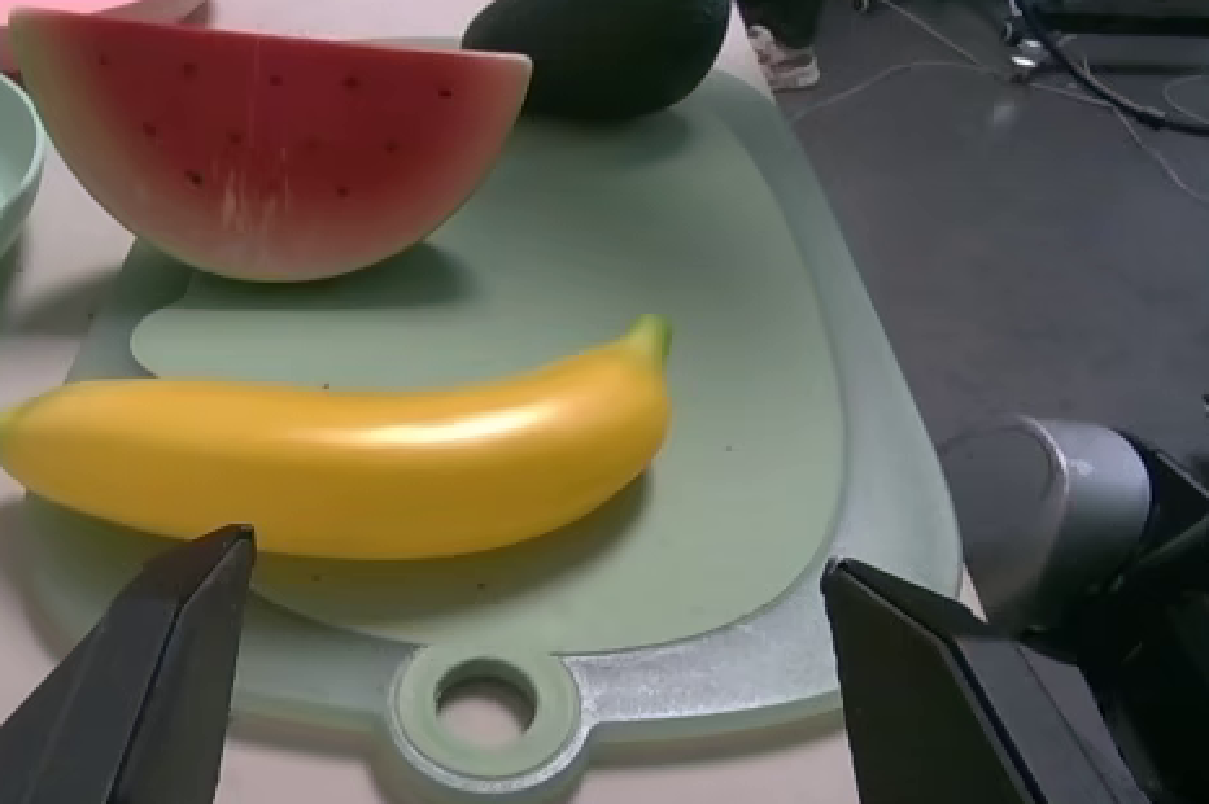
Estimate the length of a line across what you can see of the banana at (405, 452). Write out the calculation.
True size: about 12.9 cm
Endpoints: (41, 495), (667, 422)
Apparent size = sqrt((667 - 41)^2 + (495 - 422)^2) = 630 px
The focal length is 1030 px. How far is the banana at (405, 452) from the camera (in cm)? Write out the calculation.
Distance from the camera = focal length * true size / apparent size = 1030 * 12.9 / 630 = 21.1 cm
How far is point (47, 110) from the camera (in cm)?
24.6
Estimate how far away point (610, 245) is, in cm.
30.3
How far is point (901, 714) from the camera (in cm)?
10.5
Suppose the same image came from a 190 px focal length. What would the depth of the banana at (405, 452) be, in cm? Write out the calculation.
Distance from the camera = focal length * true size / apparent size = 190 * 12.9 / 630 = 3.9 cm
